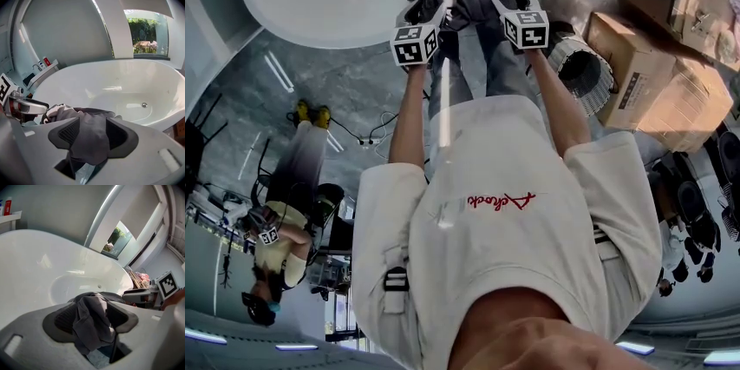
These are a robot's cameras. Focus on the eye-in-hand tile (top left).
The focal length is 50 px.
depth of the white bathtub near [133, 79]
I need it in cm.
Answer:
Estimated at 51.5 centimetres.
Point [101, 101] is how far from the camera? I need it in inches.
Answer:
28.6 inches.
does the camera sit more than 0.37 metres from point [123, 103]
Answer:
yep
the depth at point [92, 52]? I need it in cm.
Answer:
Looks like 64.5 centimetres.
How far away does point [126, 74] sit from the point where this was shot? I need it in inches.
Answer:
Approximately 20.3 inches.
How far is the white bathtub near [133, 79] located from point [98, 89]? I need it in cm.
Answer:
My estimate is 46.4 centimetres.
